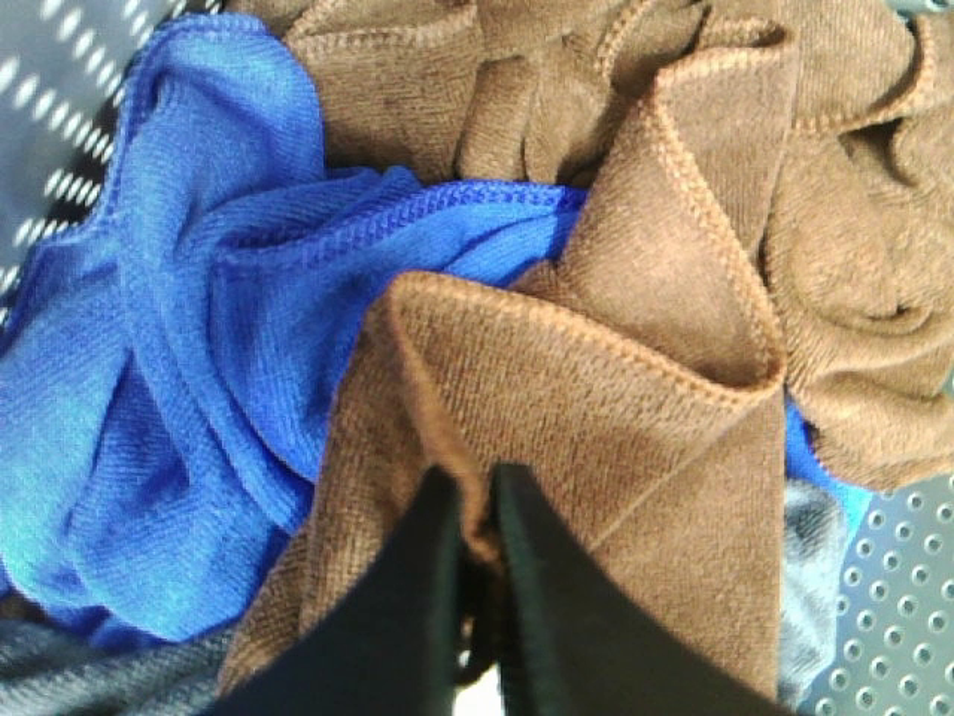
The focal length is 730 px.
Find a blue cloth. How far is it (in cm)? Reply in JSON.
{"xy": [196, 328], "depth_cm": 13.1}
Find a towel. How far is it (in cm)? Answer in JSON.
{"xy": [598, 431], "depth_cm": 15.5}
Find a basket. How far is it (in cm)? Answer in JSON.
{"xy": [895, 581], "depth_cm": 22.9}
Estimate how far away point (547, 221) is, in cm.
17.8
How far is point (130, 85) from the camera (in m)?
0.131
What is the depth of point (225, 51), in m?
0.144
